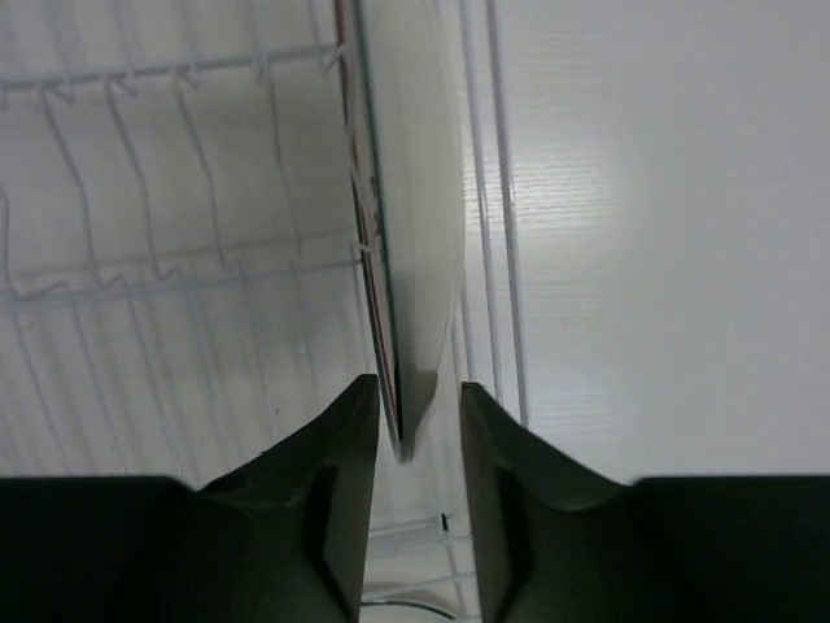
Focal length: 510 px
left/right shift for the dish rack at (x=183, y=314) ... Left: 13.8 centimetres.
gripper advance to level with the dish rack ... 11.8 centimetres.
